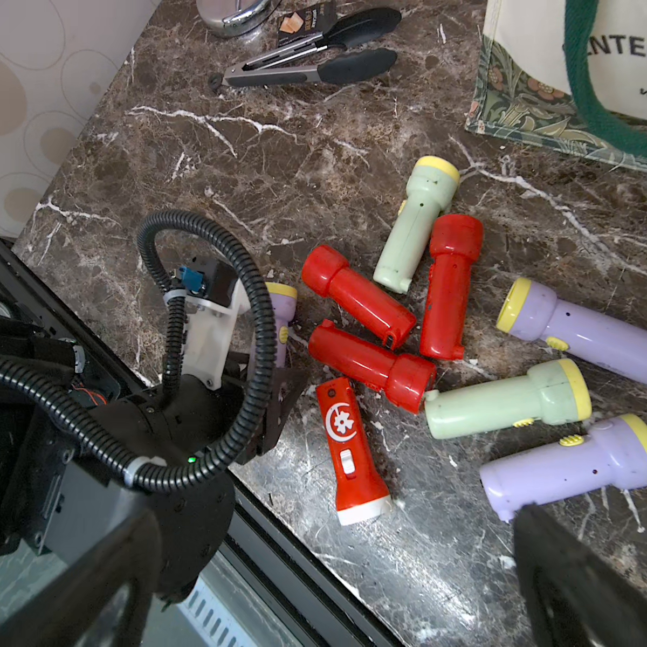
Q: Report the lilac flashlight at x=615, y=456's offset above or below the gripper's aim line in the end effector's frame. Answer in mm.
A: Down: 107mm
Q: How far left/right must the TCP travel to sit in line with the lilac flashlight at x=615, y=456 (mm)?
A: Right: 197mm
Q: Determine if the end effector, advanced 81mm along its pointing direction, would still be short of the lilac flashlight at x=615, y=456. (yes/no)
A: Yes
